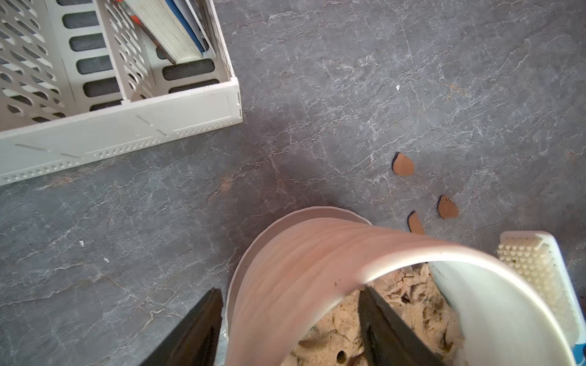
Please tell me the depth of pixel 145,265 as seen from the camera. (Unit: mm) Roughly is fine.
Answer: About 225 millimeters
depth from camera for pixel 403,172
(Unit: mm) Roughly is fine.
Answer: About 294 millimeters
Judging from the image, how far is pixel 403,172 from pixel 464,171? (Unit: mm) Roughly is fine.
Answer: About 110 millimeters
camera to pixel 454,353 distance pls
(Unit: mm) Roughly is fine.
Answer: About 161 millimeters
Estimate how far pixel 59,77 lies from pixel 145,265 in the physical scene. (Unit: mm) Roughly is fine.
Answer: About 204 millimeters
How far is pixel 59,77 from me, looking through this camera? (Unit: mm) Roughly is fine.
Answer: About 213 millimeters
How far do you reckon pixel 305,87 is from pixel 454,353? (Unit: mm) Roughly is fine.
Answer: About 288 millimeters
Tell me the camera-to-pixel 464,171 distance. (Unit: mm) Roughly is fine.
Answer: About 316 millimeters
